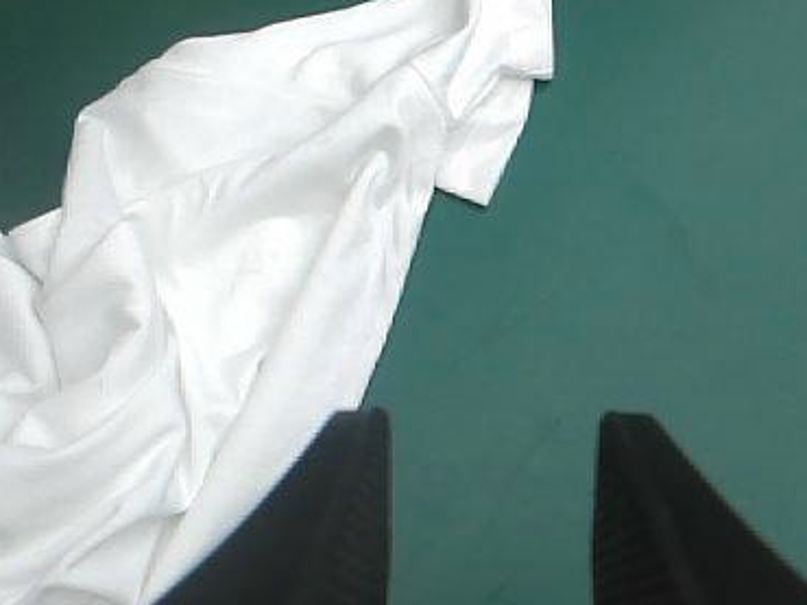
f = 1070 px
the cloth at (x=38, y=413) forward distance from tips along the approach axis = 223 millimeters.
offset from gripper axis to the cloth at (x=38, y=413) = 155 millimeters to the left, 128 millimeters down.
